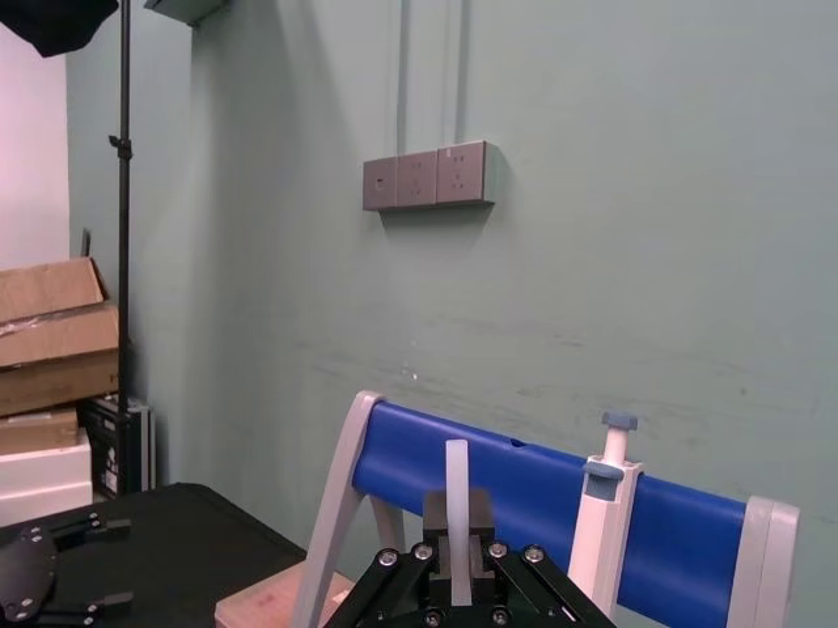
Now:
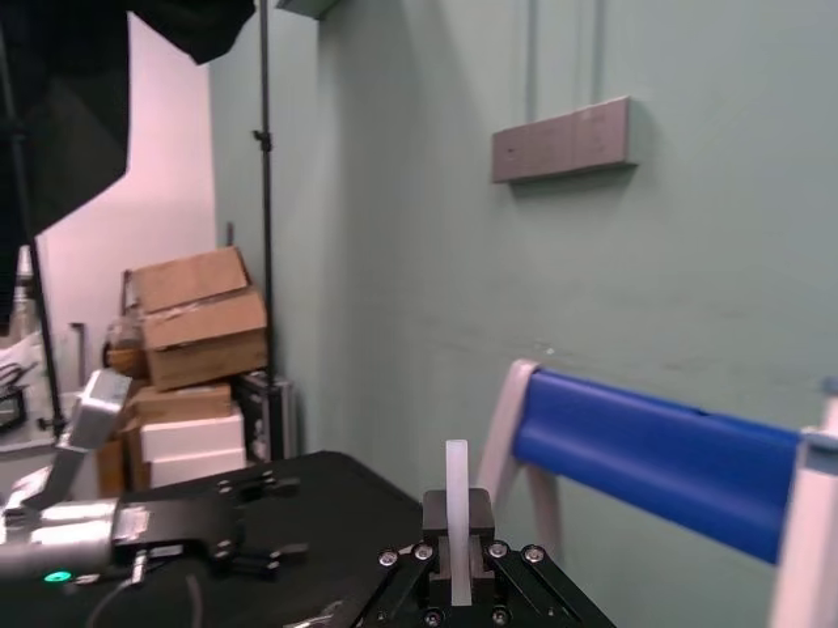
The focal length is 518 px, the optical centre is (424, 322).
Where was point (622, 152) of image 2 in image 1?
[480, 191]
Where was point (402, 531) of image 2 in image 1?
[257, 567]
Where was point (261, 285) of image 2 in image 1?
[116, 302]
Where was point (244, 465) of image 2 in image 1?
[90, 501]
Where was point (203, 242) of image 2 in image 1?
[56, 250]
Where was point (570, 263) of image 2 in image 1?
[434, 292]
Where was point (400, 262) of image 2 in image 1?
[271, 283]
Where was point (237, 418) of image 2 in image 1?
[84, 447]
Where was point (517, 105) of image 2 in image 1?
[389, 136]
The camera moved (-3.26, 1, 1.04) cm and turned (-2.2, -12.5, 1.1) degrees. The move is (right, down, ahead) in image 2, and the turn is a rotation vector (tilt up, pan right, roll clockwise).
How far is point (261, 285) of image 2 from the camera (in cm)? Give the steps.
Match in image 1: (116, 302)
Lens distortion: small
With the camera's turn undone = (116, 302) rotated by (2.2, 12.5, -1.1) degrees = (252, 289)
Disparity in x = 252 - 261 = -9 px, too small to triangulate
Estimated depth ~ 207.3 cm
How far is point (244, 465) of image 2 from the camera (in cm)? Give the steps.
Match in image 1: (90, 501)
Lens distortion: small
With the camera's turn undone = (90, 501) rotated by (2.2, 12.5, -1.1) degrees = (238, 467)
Disparity in x = 238 - 244 = -6 px, too small to triangulate
Estimated depth ~ 176.8 cm
